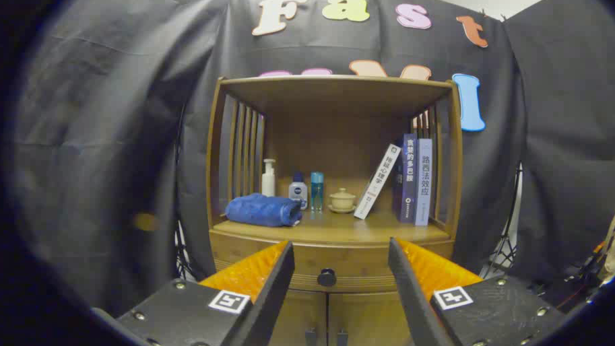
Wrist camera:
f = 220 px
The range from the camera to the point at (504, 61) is 69.4cm.
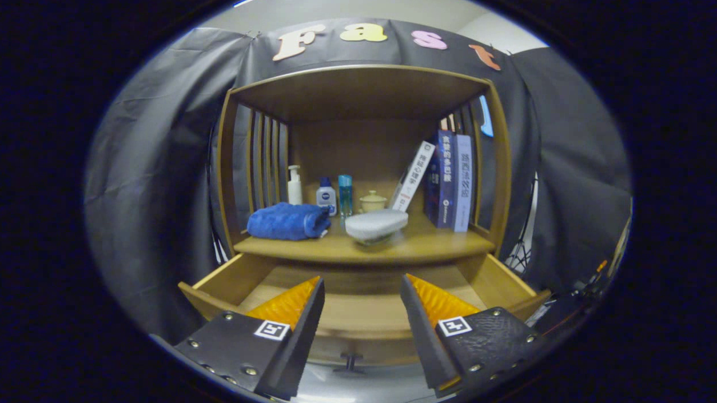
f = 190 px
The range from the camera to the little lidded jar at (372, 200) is 52.9cm.
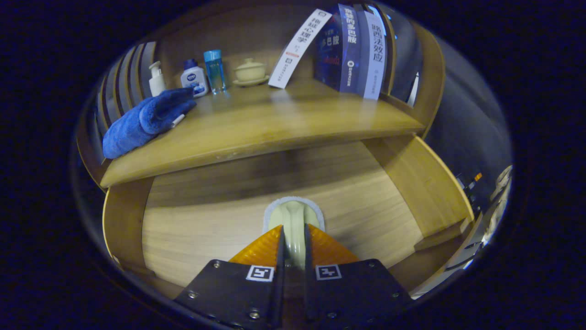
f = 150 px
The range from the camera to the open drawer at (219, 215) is 18.6cm.
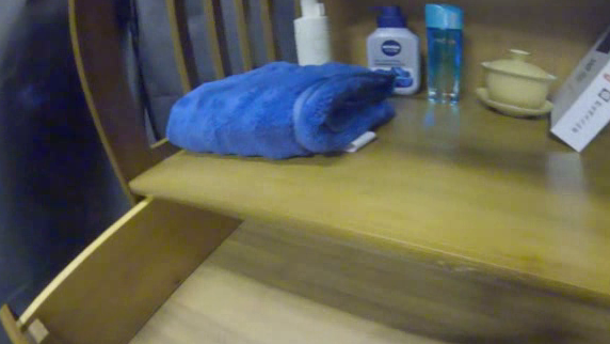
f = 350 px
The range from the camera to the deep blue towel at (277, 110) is 24.3cm.
